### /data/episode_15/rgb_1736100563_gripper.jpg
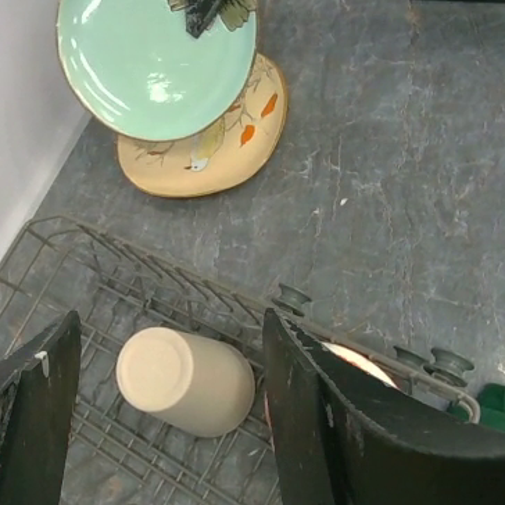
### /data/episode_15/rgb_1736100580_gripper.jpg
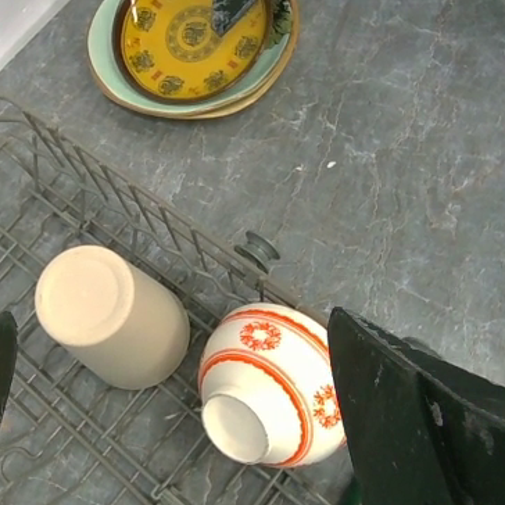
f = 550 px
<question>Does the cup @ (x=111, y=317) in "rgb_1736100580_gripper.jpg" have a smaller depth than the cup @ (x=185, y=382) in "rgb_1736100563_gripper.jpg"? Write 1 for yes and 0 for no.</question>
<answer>1</answer>
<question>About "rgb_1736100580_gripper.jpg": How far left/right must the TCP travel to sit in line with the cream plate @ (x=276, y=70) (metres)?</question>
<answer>0.091 m right</answer>
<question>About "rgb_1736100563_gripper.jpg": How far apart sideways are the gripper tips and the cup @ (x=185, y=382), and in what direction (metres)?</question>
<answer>0.007 m right</answer>
